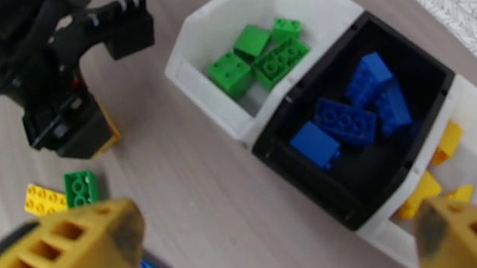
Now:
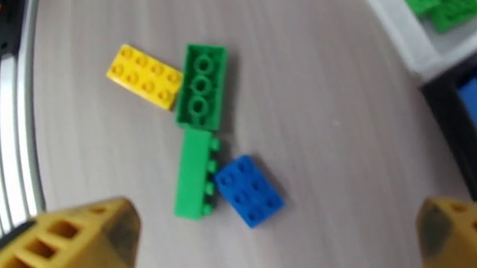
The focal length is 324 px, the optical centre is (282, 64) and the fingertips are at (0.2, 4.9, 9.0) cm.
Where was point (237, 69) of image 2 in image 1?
[106, 183]
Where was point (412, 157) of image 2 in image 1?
[275, 212]
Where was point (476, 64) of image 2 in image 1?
[290, 111]
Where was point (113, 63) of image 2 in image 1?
[26, 200]
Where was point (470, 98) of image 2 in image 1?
[304, 142]
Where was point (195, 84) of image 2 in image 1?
[76, 202]
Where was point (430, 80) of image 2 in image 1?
[254, 143]
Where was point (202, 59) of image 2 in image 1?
[76, 183]
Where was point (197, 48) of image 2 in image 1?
[71, 175]
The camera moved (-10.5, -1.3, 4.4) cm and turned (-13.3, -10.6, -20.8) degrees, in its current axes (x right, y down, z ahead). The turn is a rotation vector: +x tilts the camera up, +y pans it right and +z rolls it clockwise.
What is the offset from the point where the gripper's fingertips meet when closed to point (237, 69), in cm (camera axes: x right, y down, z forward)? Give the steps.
Match in image 1: (106, 183)
Lens distortion: too large to triangulate
Estimated depth ~ 26.4 cm
Right of the camera = (x - centre x) * depth / focal length = (237 - 282) * 26.4 / 324 = -3.7 cm
Down from the camera = (y - centre y) * depth / focal length = (69 - 64) * 26.4 / 324 = 0.4 cm
Offset = (right, down, depth) - fingertips = (-3.7, 0.4, 26.4) - (0.2, 4.9, 9.0) = (-3.9, -4.5, 17.4) cm
Between the fingers? no
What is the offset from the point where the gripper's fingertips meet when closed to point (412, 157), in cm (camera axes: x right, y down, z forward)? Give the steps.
Match in image 1: (275, 212)
Lens distortion: too large to triangulate
Estimated depth ~ 25.7 cm
Right of the camera ~ 11.4 cm
Down from the camera ~ 8.2 cm
Offset = (right, down, depth) - fingertips = (11.4, 8.2, 25.7) - (0.2, 4.9, 9.0) = (11.2, 3.3, 16.7) cm
Between the fingers? no
